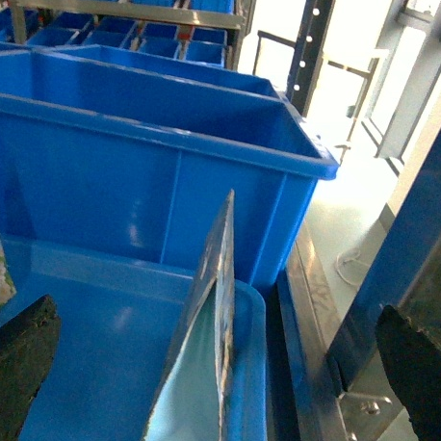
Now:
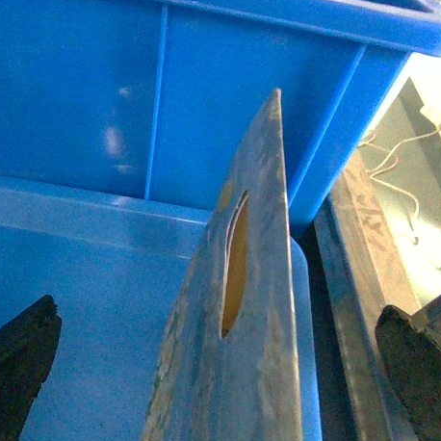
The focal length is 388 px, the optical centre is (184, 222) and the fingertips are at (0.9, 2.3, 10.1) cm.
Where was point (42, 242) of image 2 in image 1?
[87, 288]
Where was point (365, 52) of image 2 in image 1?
[287, 177]
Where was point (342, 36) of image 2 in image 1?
[273, 169]
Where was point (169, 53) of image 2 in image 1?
[180, 177]
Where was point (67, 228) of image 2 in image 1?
[104, 280]
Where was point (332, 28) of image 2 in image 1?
[268, 165]
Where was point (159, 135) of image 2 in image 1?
[171, 224]
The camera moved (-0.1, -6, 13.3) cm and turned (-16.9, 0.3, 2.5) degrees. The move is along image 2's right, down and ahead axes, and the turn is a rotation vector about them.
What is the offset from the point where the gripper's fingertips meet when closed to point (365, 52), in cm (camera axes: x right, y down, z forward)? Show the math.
In image 1: (287, 177)
Lens distortion: small
Corrected for the turn = (287, 177) rotated by (16.9, -0.3, -2.5) degrees = (289, 48)
Disparity in x = 289 − 365 = -76 px
Pixels from centre = 289 − 184 = 105 px
Depth = (focal length × move right − pixels from centre × move ahead) ÷ disparity = (388 × (-0.1) − 105 × 13.3) ÷ (-76) = (-38.8 − 1396.5) ÷ (-76) = -1435.3 ÷ (-76) = 18.9 cm
Right of the camera = (x − centre x) × depth ÷ focal length = (365 − 184) × 18.9 ÷ 388 = 8.8 cm
Down from the camera = (y − centre y) × depth ÷ focal length = (52 − 222) × 18.9 ÷ 388 = -8.3 cm
From the fingertips = (right, down, depth) − fingertips = (8.8, -8.3, 18.9) − (0.9, 2.3, 10.1) = (7.9, -10.6, 8.8) cm
Between the fingers? no
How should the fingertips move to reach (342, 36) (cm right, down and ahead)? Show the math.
In image 1: (273, 169)
Lens distortion: small
Corrected for the turn = (273, 169) rotated by (16.9, -0.3, -2.5) degrees = (274, 40)
Disparity in x = 274 − 342 = -68 px
Pixels from centre = 274 − 184 = 90 px
Depth = (focal length × move right − pixels from centre × move ahead) ÷ disparity = (388 × (-0.1) − 90 × 13.3) ÷ (-68) = (-38.8 − 1197) ÷ (-68) = -1235.8 ÷ (-68) = 18.2 cm
Right of the camera = (x − centre x) × depth ÷ focal length = (342 − 184) × 18.2 ÷ 388 = 7.4 cm
Down from the camera = (y − centre y) × depth ÷ focal length = (36 − 222) × 18.2 ÷ 388 = -8.7 cm
From the fingertips = (right, down, depth) − fingertips = (7.4, -8.7, 18.2) − (0.9, 2.3, 10.1) = (6.5, -11.0, 8.1) cm
Between the fingers? no
